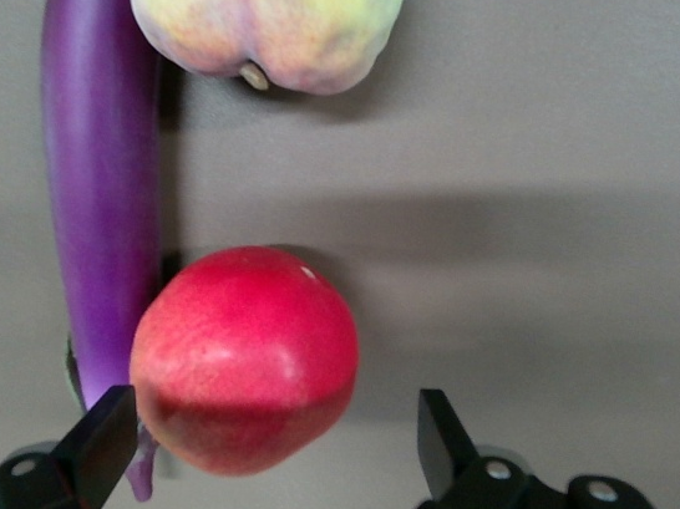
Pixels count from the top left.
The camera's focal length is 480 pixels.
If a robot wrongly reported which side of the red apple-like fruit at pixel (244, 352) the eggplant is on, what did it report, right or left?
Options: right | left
right

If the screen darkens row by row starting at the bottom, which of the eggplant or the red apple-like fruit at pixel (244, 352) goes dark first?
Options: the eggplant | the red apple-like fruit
the red apple-like fruit

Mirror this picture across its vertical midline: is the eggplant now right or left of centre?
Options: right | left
right

